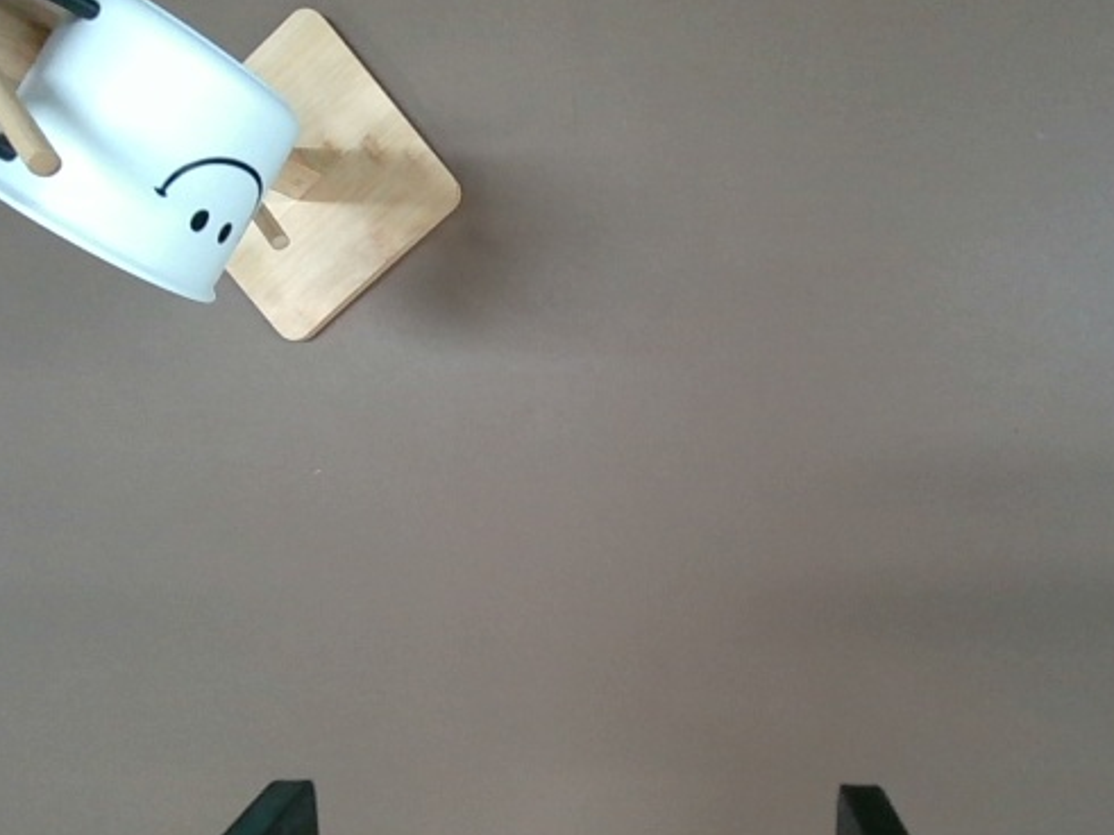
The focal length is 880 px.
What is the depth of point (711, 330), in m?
0.59
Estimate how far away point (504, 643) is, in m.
0.64
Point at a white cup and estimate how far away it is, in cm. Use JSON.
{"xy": [169, 139], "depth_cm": 32.1}
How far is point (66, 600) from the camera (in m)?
0.65
